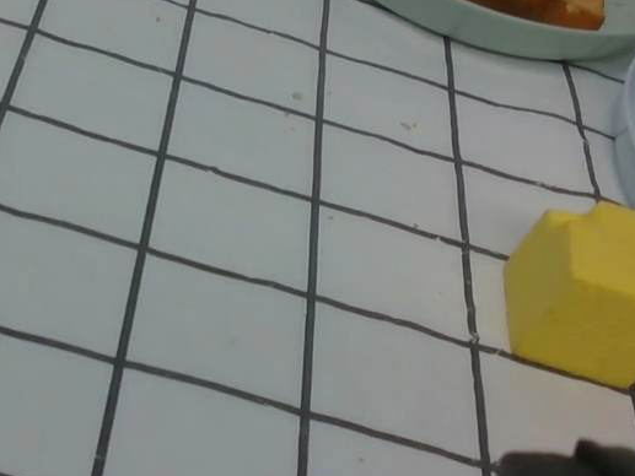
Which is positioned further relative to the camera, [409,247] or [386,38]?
[386,38]

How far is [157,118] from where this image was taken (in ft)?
1.092

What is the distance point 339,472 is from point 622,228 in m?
0.108

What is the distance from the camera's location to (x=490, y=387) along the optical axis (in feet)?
1.009

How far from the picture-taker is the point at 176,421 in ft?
0.851

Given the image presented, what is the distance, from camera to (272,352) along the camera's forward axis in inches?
11.24

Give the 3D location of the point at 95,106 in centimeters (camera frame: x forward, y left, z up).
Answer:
(32.5, 6.6, 4.0)

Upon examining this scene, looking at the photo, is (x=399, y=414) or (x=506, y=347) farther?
(x=506, y=347)

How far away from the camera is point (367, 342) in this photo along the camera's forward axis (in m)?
0.301

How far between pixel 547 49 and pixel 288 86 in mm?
111

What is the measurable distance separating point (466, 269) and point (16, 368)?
0.470 ft

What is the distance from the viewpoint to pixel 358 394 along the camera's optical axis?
11.33 inches

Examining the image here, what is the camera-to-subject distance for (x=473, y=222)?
0.355 m

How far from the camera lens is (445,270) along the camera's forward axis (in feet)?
1.096

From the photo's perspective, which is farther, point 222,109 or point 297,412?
point 222,109

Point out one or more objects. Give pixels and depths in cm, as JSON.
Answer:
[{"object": "yellow block", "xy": [596, 291], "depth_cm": 30.1}]

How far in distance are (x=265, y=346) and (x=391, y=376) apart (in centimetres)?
3.4

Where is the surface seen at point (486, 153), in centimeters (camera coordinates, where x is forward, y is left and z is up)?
(38.2, -5.5, 2.8)
